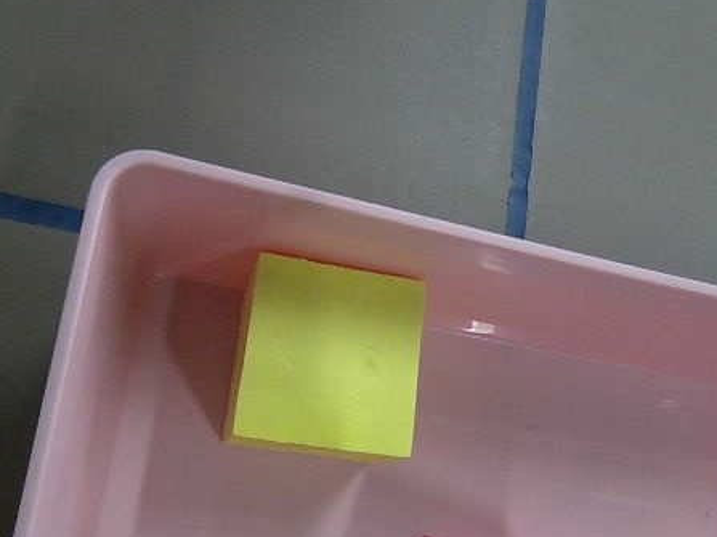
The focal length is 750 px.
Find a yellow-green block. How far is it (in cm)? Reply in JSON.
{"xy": [331, 334], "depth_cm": 25.7}
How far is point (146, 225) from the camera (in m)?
0.253
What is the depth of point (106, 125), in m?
0.308
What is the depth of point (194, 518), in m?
0.293
